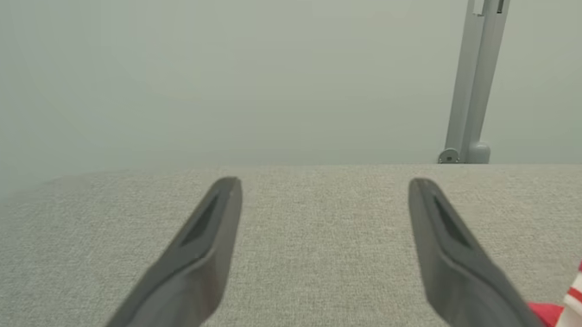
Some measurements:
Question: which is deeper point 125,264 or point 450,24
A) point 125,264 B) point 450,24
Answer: B

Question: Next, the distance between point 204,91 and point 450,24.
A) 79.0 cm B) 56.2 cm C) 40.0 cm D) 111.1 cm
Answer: C

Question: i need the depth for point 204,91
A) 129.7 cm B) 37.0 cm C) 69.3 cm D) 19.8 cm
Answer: C

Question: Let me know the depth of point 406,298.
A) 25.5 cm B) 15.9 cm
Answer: A

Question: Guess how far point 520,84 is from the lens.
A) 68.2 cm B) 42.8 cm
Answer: A

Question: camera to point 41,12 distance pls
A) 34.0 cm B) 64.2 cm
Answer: B

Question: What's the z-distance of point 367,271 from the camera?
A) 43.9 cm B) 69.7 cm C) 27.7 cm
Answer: C

